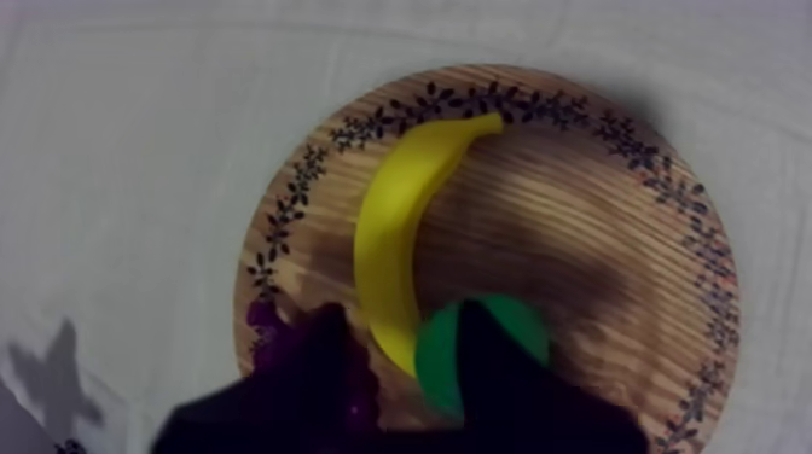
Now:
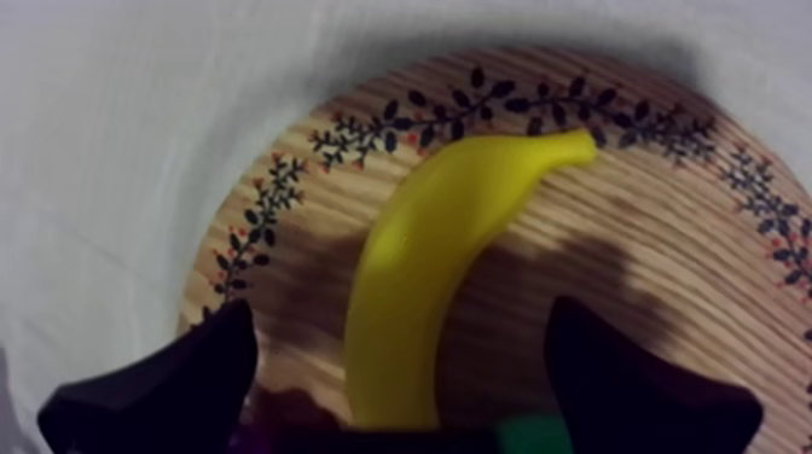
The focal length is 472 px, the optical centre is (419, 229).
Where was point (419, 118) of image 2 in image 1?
[397, 116]
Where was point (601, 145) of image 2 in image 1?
[509, 121]
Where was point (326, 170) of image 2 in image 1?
[341, 153]
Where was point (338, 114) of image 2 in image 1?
[347, 117]
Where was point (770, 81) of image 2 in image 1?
[636, 67]
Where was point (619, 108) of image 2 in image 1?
[520, 97]
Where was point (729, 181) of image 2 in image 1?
[601, 136]
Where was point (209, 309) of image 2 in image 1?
[262, 254]
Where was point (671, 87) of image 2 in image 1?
[554, 80]
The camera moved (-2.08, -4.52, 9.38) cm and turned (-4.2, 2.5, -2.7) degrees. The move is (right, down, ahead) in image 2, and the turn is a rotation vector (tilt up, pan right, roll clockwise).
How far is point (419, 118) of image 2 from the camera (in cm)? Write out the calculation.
Same point in image 1: (397, 116)
Lens distortion: small
Without the rotation = (397, 116) rotated by (4.2, -2.5, 2.7) degrees = (382, 77)
Parallax in y = 77 - 118 = -41 px
Pixels from centre = 77 - 229 = -152 px
Depth = (focal length · move down - pixels from centre · move ahead) / parallax = (472 · (-4.52) - (-152) · 9.38) / (-41) = (-2133.44 - (-1425.76)) / (-41) = -707.68 / (-41) = 17.3 cm
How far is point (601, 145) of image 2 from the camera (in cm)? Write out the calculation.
Same point in image 1: (509, 121)
Lens distortion: too large to triangulate
Depth ≈ 15.2 cm
